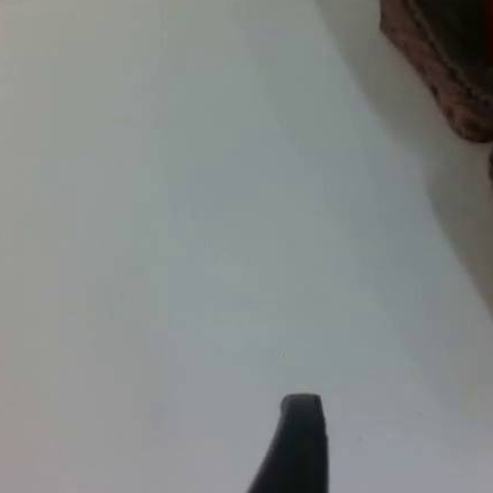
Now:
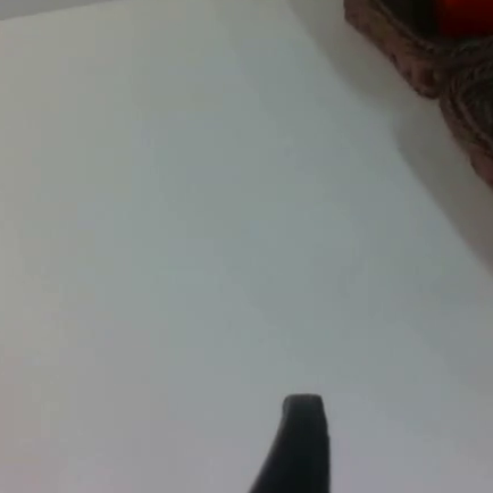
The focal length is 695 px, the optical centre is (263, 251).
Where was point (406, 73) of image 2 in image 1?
[447, 110]
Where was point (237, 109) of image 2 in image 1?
[248, 137]
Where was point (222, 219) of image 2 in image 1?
[223, 281]
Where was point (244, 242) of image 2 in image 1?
[248, 313]
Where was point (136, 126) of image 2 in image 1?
[129, 151]
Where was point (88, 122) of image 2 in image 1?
[72, 141]
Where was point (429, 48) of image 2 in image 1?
[484, 99]
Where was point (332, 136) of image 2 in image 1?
[355, 181]
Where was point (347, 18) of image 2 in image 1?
[381, 28]
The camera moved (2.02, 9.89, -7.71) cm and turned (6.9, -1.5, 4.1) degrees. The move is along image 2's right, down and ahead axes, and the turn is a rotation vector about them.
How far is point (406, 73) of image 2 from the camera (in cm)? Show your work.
In image 1: (447, 110)
Lens distortion: small
With the camera's turn undone = (447, 110) rotated by (-6.9, 1.5, -4.1) degrees = (456, 182)
Disparity in y = 182 − 73 = 109 px
Pixels from centre = 182 − 251 = -69 px
Depth = (focal length × move down − pixels from centre × move ahead) / disparity = (695 × 9.89 − (-69) × (-7.71)) / 109 = (6873.55 − 531.99) / 109 = 6341.56 / 109 = 58.2 cm
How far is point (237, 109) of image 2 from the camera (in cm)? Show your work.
In image 1: (248, 137)
Lens distortion: small
With the camera's turn undone = (248, 137) rotated by (-6.9, 1.5, -4.1) degrees = (261, 222)
Disparity in y = 222 − 109 = 113 px
Pixels from centre = 222 − 251 = -29 px
Depth = (focal length × move down − pixels from centre × move ahead) / disparity = (695 × 9.89 − (-29) × (-7.71)) / 113 = (6873.55 − 223.59) / 113 = 6649.96 / 113 = 58.8 cm
